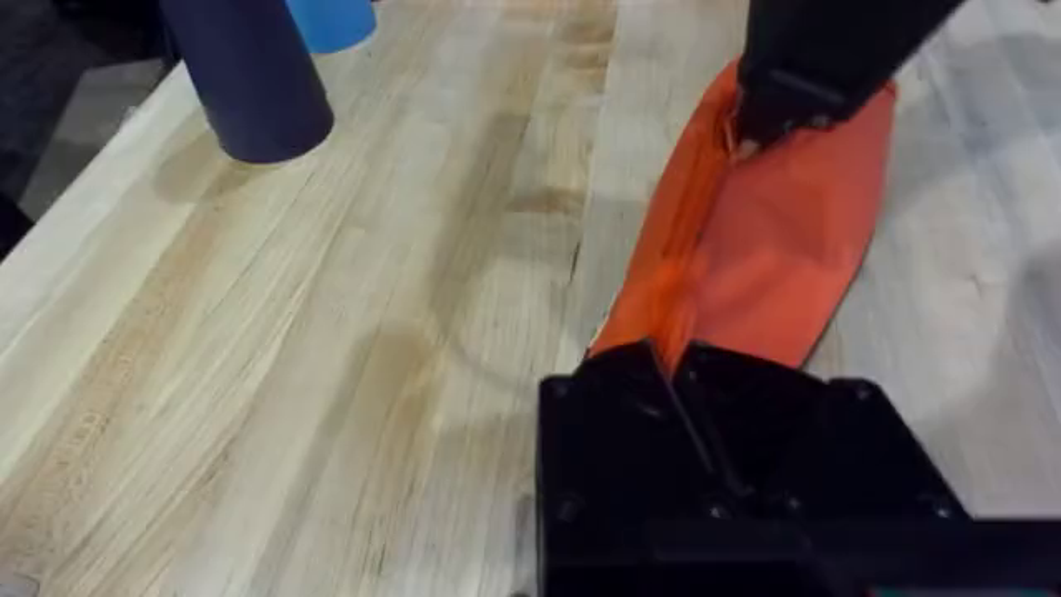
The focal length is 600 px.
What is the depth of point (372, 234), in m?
0.34
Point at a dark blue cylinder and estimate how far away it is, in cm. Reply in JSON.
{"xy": [252, 72], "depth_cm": 34.0}
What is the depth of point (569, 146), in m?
0.39
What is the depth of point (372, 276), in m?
0.33
